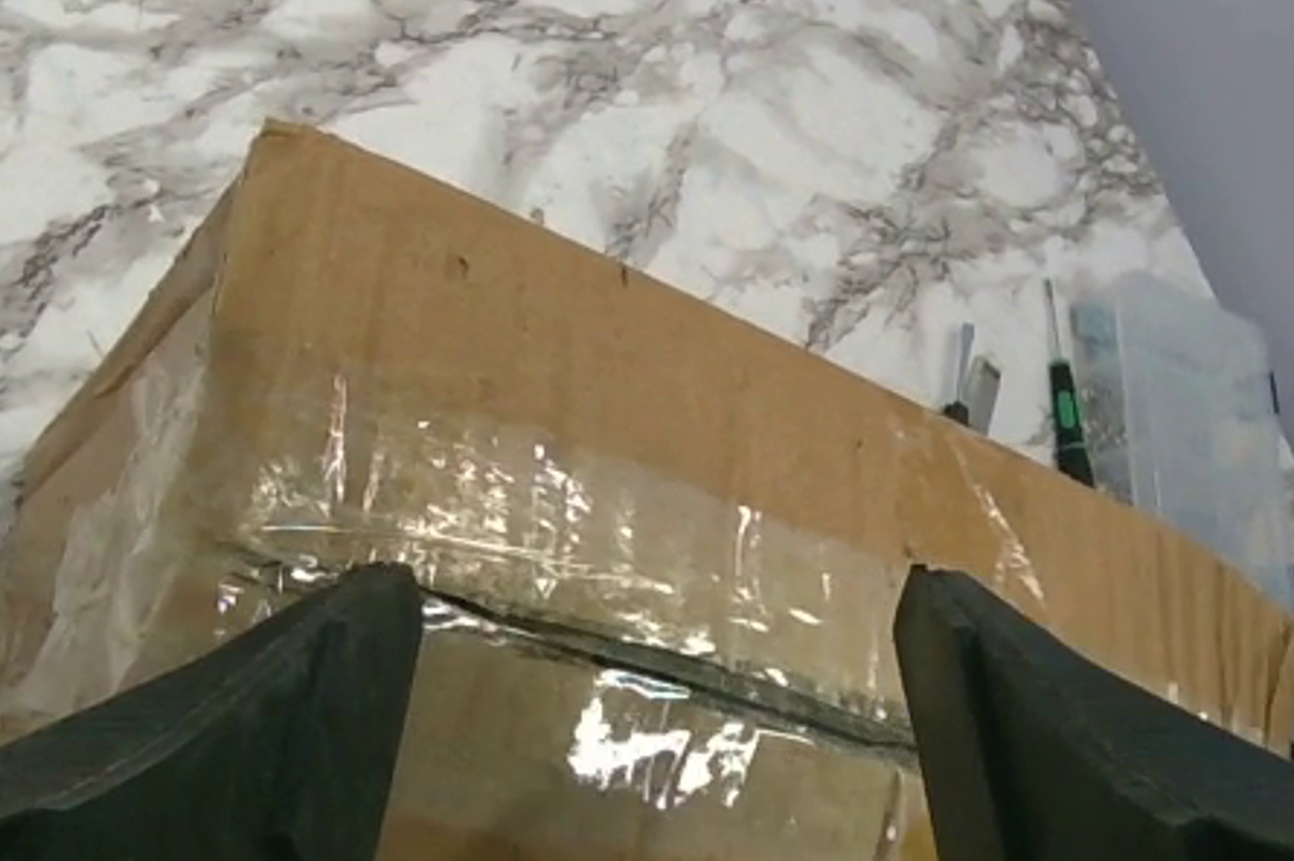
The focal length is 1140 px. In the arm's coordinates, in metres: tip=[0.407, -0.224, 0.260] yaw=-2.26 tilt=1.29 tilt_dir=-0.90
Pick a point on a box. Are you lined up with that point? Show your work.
Box: at (641, 466)
Going straight down, the gripper lands at: (561, 625)
Gap right in the image ≈ 0.014 m
Gap up in the image ≈ 0.027 m
Image right, in the arm's axes = (cos(yaw), sin(yaw)) = (cos(-2.26), sin(-2.26)) = (-0.636, -0.772)
Image up, in the arm's axes = (-sin(yaw), cos(yaw)) = (0.772, -0.636)
Move = gap right · image right + gap up · image up = 0.014 · (-0.636, -0.772) + 0.027 · (0.772, -0.636) = (0.012, -0.028) m
New position = tip + move = (0.407, -0.224) + (0.012, -0.028) = (0.419, -0.252) m
Length of the move = √(0.012² + (-0.028)²) = 0.030 m
Lined up (within 0.02 m)? 0.030 ≥ 0.02, so no
